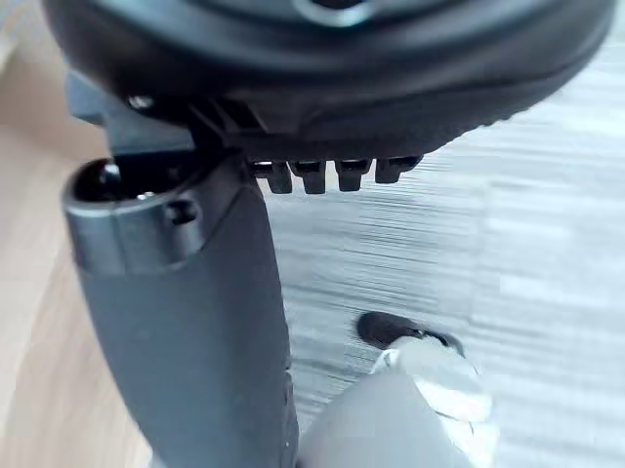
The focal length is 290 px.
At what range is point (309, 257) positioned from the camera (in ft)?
2.11

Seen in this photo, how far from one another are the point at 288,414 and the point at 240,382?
0.03 m

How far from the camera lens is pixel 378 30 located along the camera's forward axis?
0.04m

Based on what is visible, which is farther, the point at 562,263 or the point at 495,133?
the point at 495,133

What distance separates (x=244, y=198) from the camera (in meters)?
0.06

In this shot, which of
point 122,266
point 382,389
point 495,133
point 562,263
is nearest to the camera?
point 122,266

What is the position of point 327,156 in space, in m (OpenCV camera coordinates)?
(0.002, -0.021, 0.075)

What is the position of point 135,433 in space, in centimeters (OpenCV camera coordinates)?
(-36.5, 39.1, 58.3)

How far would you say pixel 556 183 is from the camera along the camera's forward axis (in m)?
0.57

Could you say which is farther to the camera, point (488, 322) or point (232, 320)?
point (488, 322)

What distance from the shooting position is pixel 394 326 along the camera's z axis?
22.33 inches

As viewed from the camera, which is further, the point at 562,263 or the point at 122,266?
the point at 562,263

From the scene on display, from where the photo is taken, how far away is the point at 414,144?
71 millimetres

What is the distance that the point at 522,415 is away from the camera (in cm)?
48.8

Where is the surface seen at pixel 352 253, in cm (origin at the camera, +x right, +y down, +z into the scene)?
(7.1, 3.3, 62.5)

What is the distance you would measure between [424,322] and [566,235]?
305 mm

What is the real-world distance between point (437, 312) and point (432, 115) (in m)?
0.56

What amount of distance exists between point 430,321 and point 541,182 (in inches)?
13.65

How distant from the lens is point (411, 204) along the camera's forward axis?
2.037 ft

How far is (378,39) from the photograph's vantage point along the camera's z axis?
0.148ft

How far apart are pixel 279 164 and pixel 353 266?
0.54m

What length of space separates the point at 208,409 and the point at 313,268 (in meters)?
0.57

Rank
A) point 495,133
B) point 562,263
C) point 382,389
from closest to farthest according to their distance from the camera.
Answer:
point 382,389, point 562,263, point 495,133
